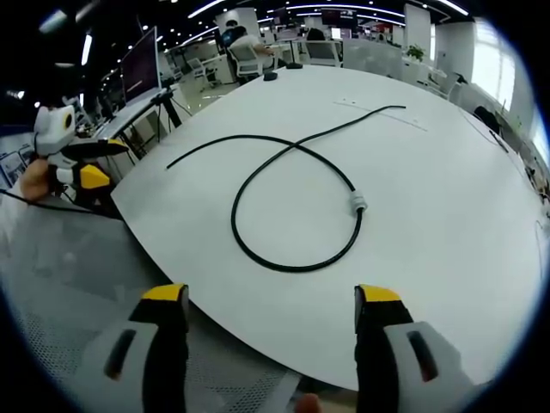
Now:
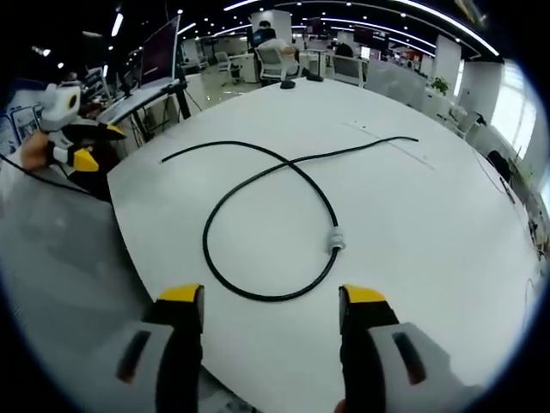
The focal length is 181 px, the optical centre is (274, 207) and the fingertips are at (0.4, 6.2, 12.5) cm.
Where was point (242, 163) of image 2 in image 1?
[250, 153]
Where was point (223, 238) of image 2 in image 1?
[252, 223]
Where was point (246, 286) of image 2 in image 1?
[284, 261]
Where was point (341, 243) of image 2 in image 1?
[363, 203]
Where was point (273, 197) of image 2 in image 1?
[289, 177]
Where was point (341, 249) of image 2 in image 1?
[364, 209]
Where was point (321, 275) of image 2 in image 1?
[353, 236]
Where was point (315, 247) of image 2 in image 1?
[339, 212]
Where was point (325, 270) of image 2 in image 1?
[354, 233]
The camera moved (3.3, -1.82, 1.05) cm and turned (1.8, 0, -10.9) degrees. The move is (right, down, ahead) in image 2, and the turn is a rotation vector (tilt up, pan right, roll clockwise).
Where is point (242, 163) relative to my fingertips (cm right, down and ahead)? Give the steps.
In image 1: (250, 153)
Lens distortion: small
Without the rotation = (250, 153) rotated by (-1.8, 0, 10.9) degrees = (260, 156)
Shift in x = 260 - 242 = 18 px
Pixels from centre = 260 - 274 = -14 px
Depth = (focal length · move right - pixels from centre · move ahead) / shift = (181 · 3.3 - (-14) · 1.05) / 18 = (597.3 - (-14.7)) / 18 = 612 / 18 = 34.0 cm
Right of the camera ≈ -6.1 cm
Down from the camera ≈ -8.5 cm
From the fingertips = (right, down, depth) - fingertips = (-6.1, -8.5, 34.0) - (0.4, 6.2, 12.5) = (-6.5, -14.7, 21.5) cm
Would the fingertips close on that exact spot? no
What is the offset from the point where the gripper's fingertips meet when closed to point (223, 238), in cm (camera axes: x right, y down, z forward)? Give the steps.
In image 1: (252, 223)
Lens distortion: too large to triangulate
Estimated depth ≈ 23.7 cm
Right of the camera ≈ -6.9 cm
Down from the camera ≈ 4.2 cm
From the fingertips = (right, down, depth) - fingertips = (-6.9, 4.2, 23.7) - (0.4, 6.2, 12.5) = (-7.3, -2.0, 11.2) cm
Would the fingertips close on that exact spot? no
